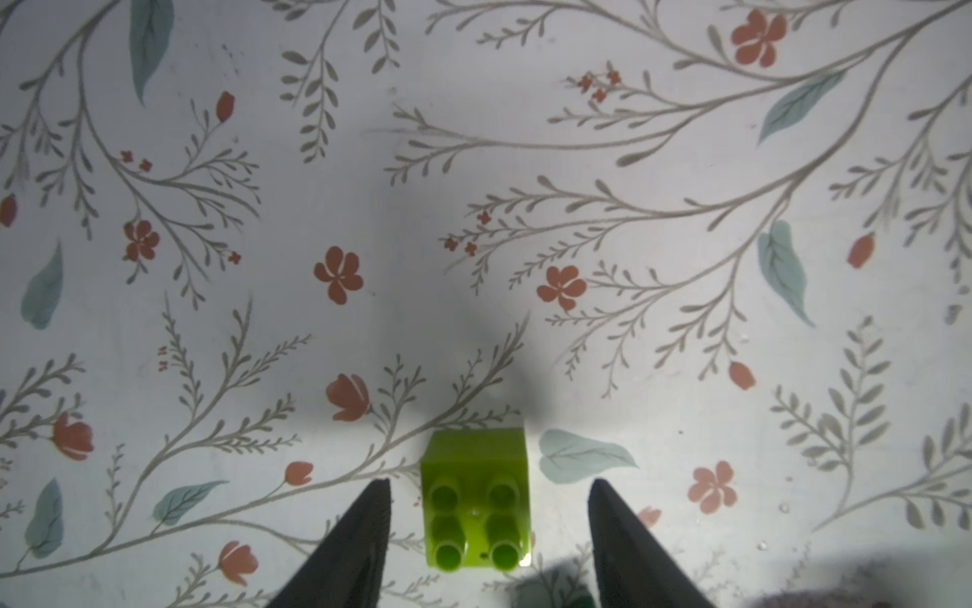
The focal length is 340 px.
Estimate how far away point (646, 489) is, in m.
0.115
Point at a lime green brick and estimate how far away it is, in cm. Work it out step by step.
Position in the image: (474, 463)
Endpoints: (422, 503), (528, 498)
Apparent size = √((528 - 422)² + (503 - 498)²) = 106 px
True size ≈ 3.0 cm
Distance = focal length · true size / apparent size = 340 · 3.0 / 106 = 9.6 cm
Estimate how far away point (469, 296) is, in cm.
11.2
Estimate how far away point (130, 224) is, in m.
0.116
